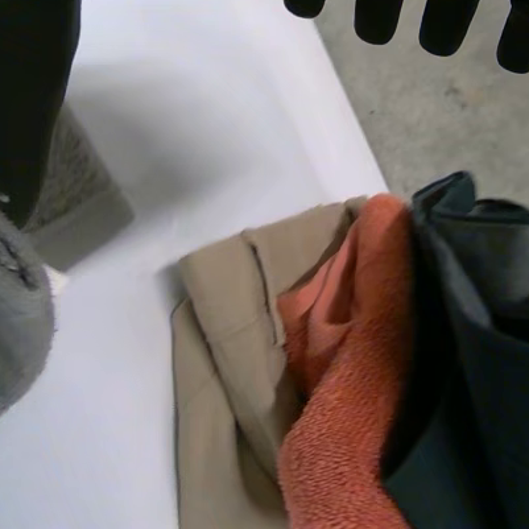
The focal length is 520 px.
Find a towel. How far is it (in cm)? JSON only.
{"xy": [347, 318], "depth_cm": 22.7}
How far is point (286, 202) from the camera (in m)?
0.368
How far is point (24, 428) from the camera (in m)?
0.166
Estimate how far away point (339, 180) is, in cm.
47.3
